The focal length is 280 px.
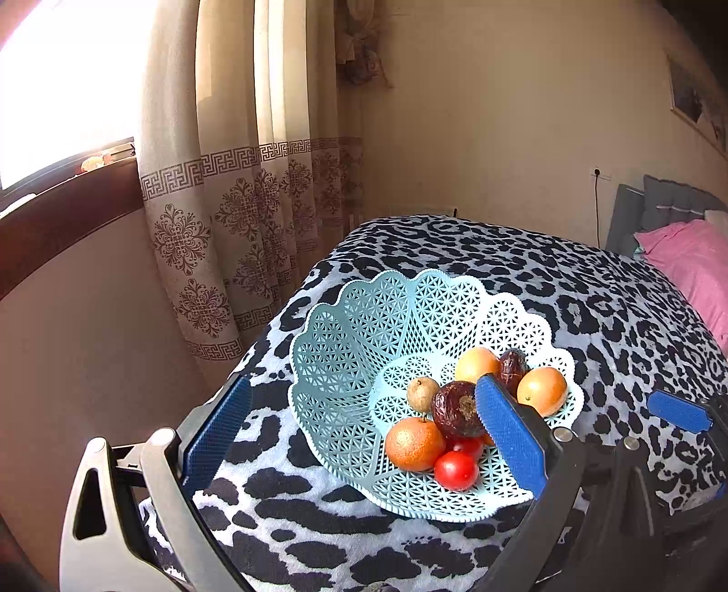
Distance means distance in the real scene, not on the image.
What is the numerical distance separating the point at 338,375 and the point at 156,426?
0.613 metres

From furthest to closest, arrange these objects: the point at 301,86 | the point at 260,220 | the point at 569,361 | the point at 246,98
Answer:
the point at 301,86 > the point at 260,220 > the point at 246,98 > the point at 569,361

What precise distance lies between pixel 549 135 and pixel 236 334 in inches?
72.72

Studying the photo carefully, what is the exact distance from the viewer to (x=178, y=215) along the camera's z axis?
0.431 meters

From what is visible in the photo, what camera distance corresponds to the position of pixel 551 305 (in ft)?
0.993

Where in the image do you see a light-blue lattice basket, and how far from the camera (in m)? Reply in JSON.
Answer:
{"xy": [327, 328], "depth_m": 0.224}

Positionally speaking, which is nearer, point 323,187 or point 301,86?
point 301,86

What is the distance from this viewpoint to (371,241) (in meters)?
0.434

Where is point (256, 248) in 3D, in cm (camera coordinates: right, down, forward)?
(-25.0, -12.0, 63.4)

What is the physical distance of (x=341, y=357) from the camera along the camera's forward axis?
0.225 meters

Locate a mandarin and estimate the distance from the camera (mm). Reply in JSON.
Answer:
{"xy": [414, 444], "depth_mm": 149}

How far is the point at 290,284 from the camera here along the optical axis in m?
0.891

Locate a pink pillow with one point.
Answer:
[691, 259]

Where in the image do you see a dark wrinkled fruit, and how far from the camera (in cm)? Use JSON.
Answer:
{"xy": [455, 407], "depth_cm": 15.4}

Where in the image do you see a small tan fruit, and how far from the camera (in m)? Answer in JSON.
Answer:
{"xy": [422, 394], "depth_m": 0.192}

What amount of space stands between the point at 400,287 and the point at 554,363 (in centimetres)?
15.9

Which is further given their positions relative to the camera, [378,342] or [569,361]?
[378,342]

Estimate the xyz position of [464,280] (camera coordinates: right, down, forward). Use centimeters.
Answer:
(10.0, -1.8, 25.9)

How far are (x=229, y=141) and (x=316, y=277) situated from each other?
41.3 cm

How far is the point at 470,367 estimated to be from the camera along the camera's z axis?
201mm

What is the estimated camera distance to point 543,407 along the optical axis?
0.152 metres

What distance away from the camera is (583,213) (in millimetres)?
1296
